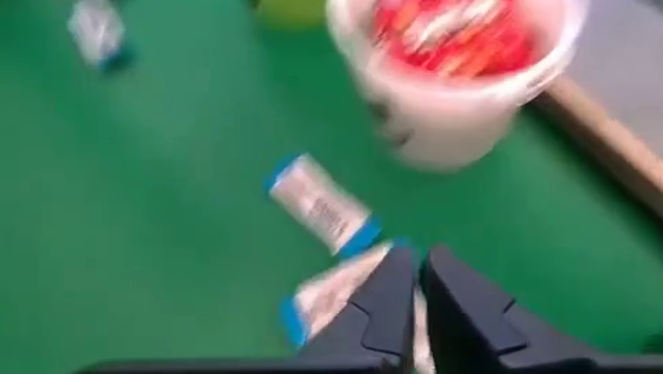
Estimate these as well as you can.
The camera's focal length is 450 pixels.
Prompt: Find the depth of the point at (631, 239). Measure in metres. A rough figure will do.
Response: Its depth is about 0.29 m.

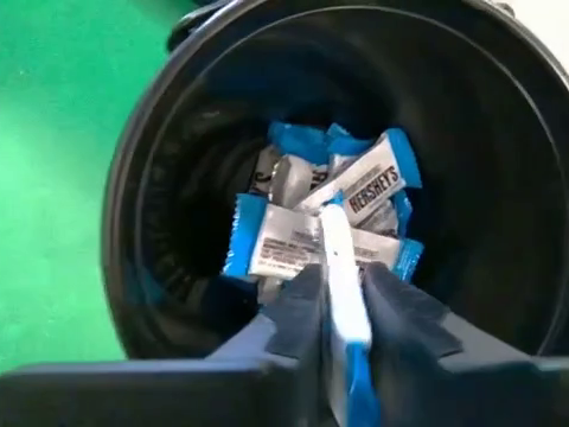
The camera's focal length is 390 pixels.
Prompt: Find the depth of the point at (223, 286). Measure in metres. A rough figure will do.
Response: Its depth is about 0.18 m.

